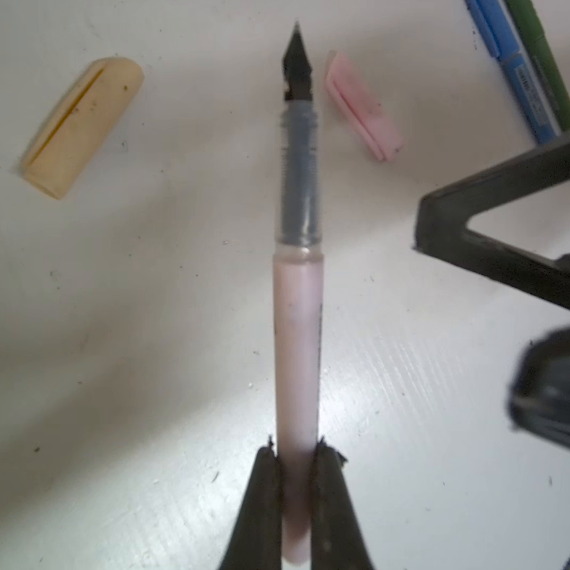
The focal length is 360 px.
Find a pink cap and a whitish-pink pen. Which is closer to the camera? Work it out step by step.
Pink cap: at (365, 105), depth ≈ 19.2 cm
Whitish-pink pen: at (296, 334), depth ≈ 7.9 cm
Comparison: 7.9 < 19.2
Answer: whitish-pink pen
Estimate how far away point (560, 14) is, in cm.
29.7
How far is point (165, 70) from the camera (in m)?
0.15
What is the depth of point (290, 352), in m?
0.08
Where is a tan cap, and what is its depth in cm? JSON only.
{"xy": [81, 128], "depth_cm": 13.1}
